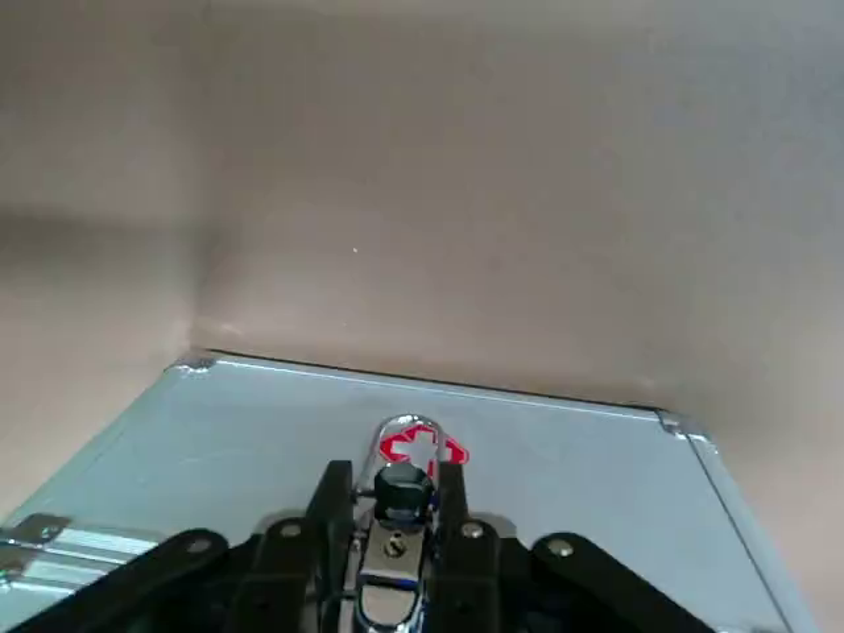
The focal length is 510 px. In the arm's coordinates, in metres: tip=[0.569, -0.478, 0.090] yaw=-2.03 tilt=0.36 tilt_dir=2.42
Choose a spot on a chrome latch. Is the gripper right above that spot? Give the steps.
Chrome latch: pixel (388, 588)
Going straight down, the gripper lands at: (397, 489)
Error right in the image ≈ 0.002 m
Error up in the image ≈ -0.001 m
Image right, in the arm's axes = (cos(yaw), sin(yaw)) = (cos(-2.03), sin(-2.03)) = (-0.443, -0.896)
Image up, in the arm's axes = (-sin(yaw), cos(yaw)) = (0.896, -0.443)
Move = error right × image right + error up × image up = 0.002 × (-0.443, -0.896) + (-0.001) × (0.896, -0.443) = (-0.002, -0.001) m
Goal = tip + move = (0.569, -0.478) + (-0.002, -0.001) = (0.567, -0.479) m
Distance to move = √((-0.002)² + (-0.001)²) = 0.002 m
Lined up (within 0.02 m)? 0.002 < 0.02, so yes
